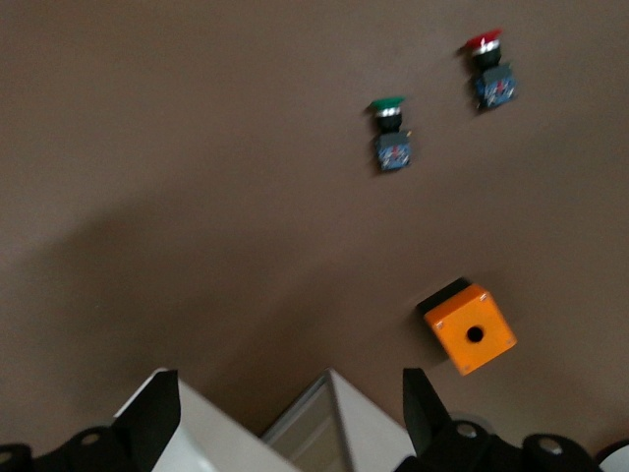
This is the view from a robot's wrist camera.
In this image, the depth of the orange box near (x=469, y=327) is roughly 43.8 cm.
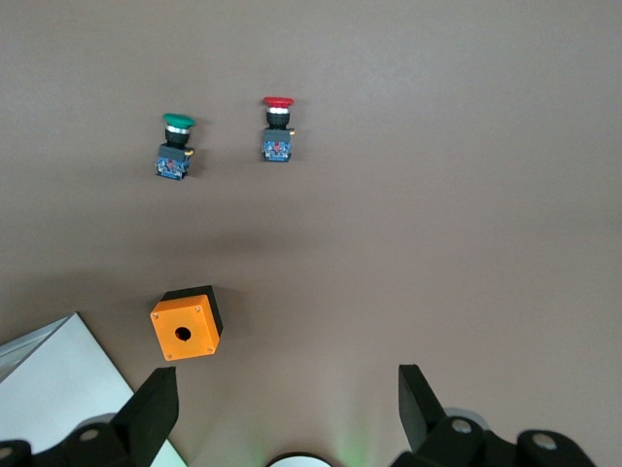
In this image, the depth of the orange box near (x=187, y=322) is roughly 51.4 cm.
